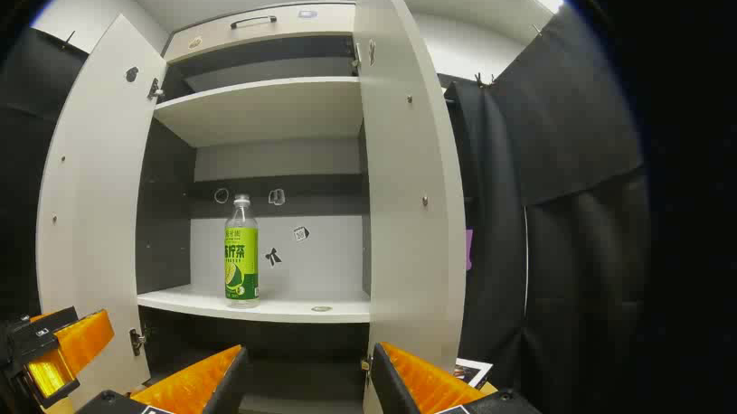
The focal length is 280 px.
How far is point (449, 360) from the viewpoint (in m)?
0.158

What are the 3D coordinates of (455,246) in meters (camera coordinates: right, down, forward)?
(0.061, 0.027, 0.179)

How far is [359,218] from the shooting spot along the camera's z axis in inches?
31.01

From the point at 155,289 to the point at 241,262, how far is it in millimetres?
295

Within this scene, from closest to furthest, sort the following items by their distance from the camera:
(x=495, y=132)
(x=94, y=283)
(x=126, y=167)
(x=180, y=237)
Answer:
(x=94, y=283)
(x=126, y=167)
(x=180, y=237)
(x=495, y=132)

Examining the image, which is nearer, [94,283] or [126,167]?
[94,283]

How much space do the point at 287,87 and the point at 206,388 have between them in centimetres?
57.6

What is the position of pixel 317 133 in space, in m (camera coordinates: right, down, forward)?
(-0.134, -0.247, 0.761)

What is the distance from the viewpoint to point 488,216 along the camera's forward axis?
101.8 cm

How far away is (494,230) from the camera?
1.010m

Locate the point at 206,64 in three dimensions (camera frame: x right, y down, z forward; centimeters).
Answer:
(-37.5, -46.5, 52.3)

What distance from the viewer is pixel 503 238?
101.1cm

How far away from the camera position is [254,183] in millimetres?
780

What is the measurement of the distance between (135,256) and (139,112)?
39.5 cm

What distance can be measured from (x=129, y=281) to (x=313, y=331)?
1.681 feet

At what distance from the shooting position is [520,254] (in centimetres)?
101.1

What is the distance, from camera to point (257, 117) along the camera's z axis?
24.45 inches

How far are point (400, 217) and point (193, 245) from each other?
720 mm

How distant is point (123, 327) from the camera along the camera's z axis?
12.95 inches

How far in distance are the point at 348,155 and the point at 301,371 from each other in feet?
2.255

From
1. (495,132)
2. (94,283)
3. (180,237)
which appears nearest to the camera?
(94,283)
